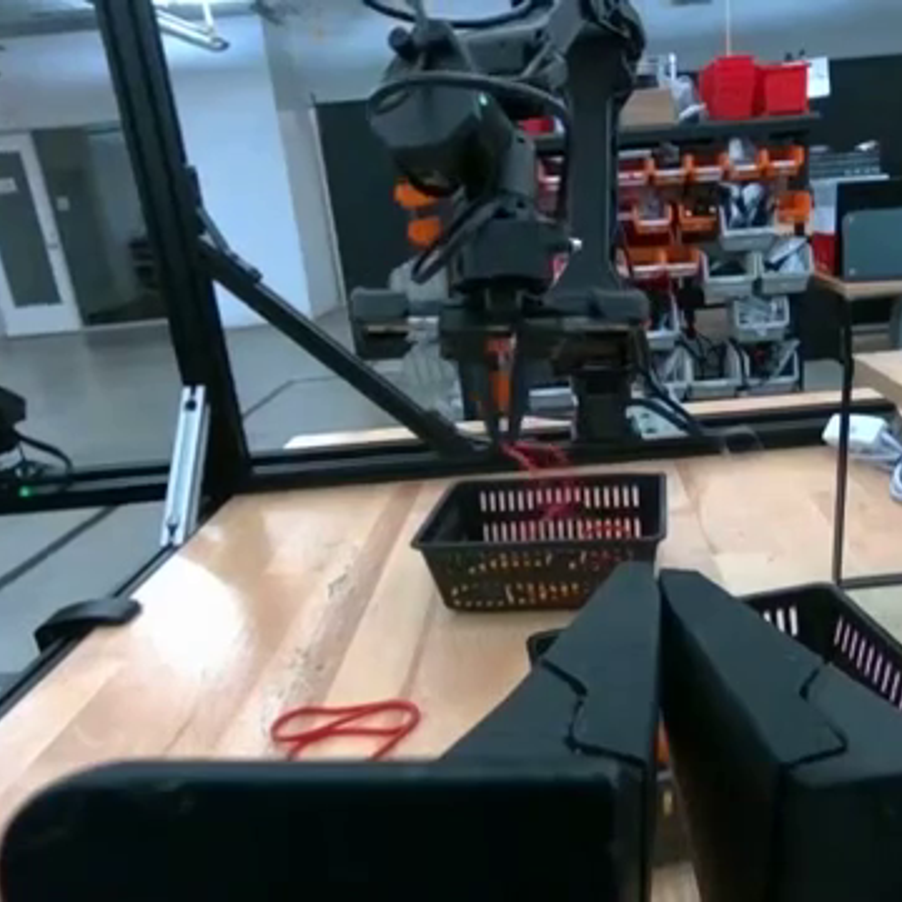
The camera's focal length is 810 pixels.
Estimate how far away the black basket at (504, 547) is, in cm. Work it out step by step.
Real size ≈ 14.9 cm
Edge pixels: (419, 549), (662, 537)
Size in the image = √((662 - 419)² + (549 - 537)²) = 243 px
Distance from the camera = focal length · real size / size in the image = 810 · 14.9 / 243 = 49.7 cm
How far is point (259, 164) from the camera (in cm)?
423.9
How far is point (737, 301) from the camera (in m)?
2.299
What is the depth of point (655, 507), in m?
0.565
